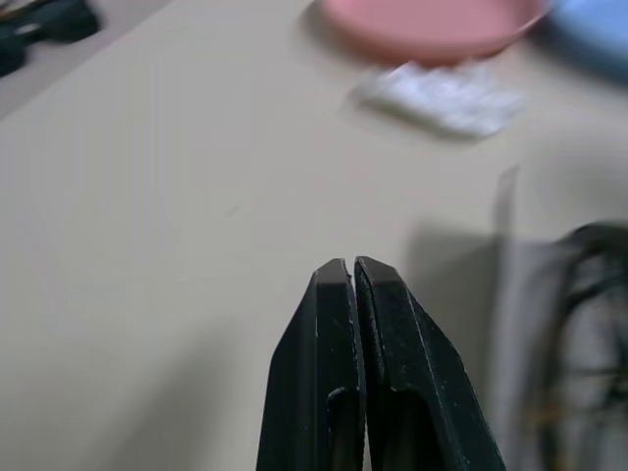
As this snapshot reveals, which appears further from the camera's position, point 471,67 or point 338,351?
point 471,67

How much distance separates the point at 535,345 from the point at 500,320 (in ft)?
0.054

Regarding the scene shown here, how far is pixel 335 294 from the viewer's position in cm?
7.7

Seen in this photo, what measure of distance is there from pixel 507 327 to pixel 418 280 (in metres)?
0.043

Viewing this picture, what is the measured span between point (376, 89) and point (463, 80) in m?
0.058

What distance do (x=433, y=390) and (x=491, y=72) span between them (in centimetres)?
28.7

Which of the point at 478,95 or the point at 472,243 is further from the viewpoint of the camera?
the point at 478,95

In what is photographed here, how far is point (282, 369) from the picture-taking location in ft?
0.212

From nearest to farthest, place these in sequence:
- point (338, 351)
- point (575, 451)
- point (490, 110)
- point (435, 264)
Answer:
point (338, 351), point (575, 451), point (435, 264), point (490, 110)

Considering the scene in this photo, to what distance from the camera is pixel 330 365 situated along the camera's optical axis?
0.203 feet

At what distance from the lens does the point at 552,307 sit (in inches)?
6.81

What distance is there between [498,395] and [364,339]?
0.369ft

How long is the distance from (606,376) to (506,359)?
0.039 meters

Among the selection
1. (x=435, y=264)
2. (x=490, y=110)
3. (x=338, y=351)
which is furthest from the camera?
(x=490, y=110)

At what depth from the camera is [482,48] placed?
0.289 meters

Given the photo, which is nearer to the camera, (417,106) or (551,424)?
(551,424)

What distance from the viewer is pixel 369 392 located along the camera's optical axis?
0.064 metres

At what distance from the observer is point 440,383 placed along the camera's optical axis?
0.060 metres

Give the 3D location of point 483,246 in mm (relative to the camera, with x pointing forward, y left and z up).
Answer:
(192, -85, -5)

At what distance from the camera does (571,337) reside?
0.165 metres

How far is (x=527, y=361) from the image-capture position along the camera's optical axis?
0.160 meters

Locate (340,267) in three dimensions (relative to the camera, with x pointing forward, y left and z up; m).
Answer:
(0.088, -0.006, -0.007)

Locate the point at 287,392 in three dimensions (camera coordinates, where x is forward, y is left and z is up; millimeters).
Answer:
(60, 4, -24)
